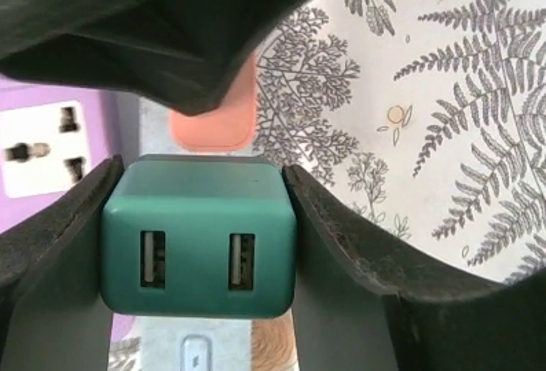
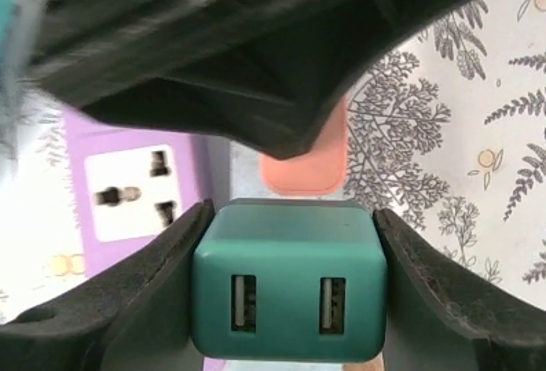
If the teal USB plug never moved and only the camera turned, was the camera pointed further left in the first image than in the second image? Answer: No
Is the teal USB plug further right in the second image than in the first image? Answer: Yes
